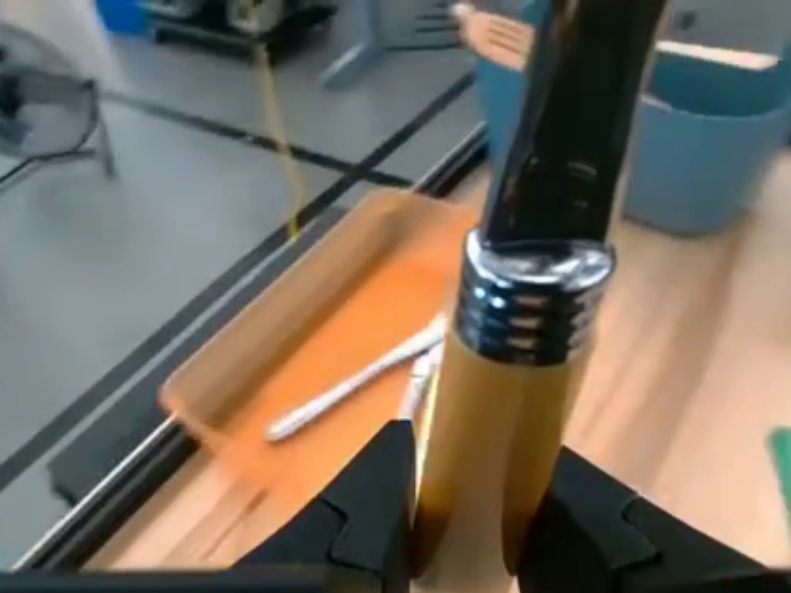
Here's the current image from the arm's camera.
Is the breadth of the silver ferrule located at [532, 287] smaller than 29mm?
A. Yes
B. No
A. Yes
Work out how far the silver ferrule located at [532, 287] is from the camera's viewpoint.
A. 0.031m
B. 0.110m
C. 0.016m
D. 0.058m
D. 0.058m
